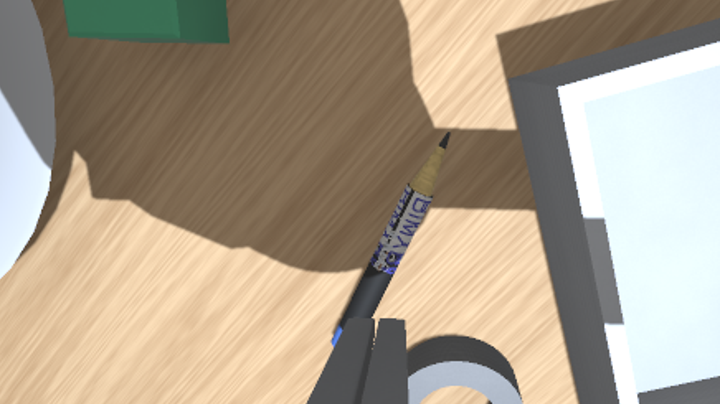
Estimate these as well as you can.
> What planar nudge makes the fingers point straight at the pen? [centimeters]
0.1 cm right, 0.1 cm up
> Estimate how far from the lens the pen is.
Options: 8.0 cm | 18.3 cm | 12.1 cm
18.3 cm
